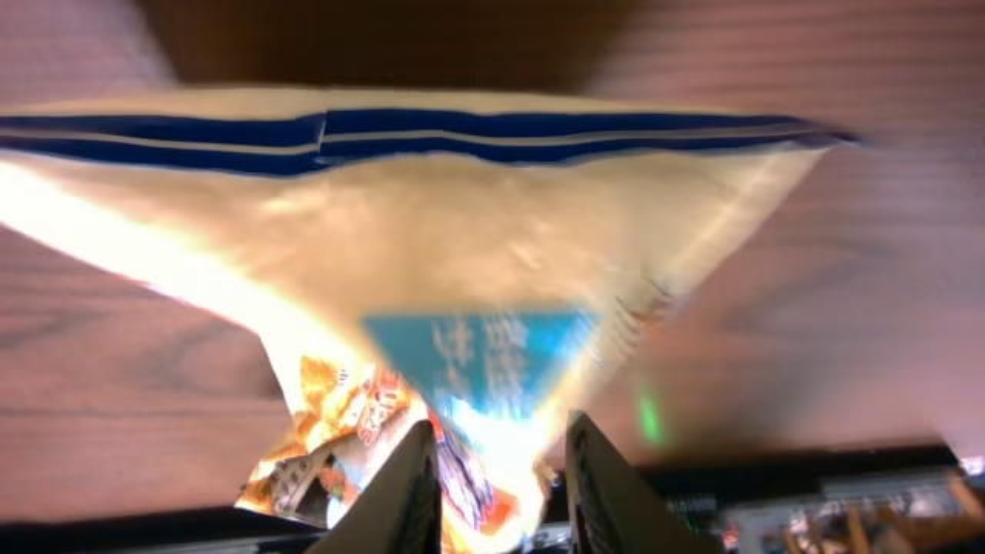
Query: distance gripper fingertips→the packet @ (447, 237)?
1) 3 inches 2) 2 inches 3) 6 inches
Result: 1) 3 inches
